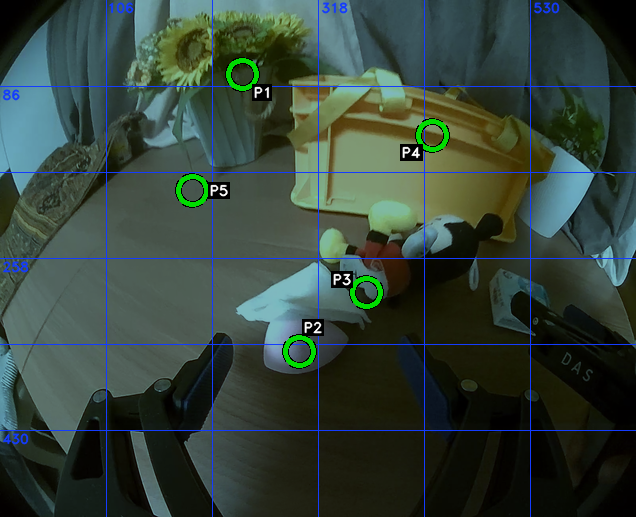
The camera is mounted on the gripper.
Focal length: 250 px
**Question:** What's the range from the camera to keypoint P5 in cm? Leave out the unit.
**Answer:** 31.6

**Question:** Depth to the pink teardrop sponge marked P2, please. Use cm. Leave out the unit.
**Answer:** 13.6

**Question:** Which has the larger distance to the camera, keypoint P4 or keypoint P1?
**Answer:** keypoint P1

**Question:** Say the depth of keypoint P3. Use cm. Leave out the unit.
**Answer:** 18.2

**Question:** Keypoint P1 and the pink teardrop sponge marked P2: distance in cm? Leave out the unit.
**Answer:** 33.7

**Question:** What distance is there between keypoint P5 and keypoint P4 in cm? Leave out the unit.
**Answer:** 32.0

